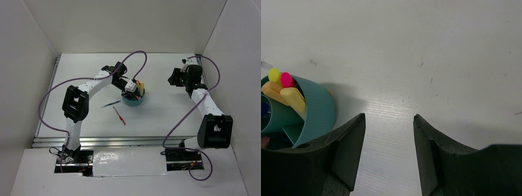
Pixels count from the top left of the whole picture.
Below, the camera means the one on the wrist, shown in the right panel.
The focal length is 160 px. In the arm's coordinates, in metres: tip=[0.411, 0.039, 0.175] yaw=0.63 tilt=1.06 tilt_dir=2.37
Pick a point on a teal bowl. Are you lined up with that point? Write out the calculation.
Teal bowl: pixel (317, 109)
Going straight down, the gripper lands at: (417, 120)
Error right in the picture ≈ -0.163 m
Error up in the picture ≈ 0.019 m
Picture right, in the arm's axes = (cos(yaw), sin(yaw)) = (cos(0.63), sin(0.63)) = (0.808, 0.589)
Picture up, in the arm's axes = (-sin(yaw), cos(yaw)) = (-0.589, 0.808)
Move = error right × picture right + error up × picture up = -0.163 × (0.808, 0.589) + 0.019 × (-0.589, 0.808) = (-0.143, -0.081) m
Target = tip + move = (0.411, 0.039) + (-0.143, -0.081) = (0.268, -0.042) m
Length of the move = √((-0.143)² + (-0.081)²) = 0.164 m
Lined up (within 0.02 m)? 0.164 ≥ 0.02, so no
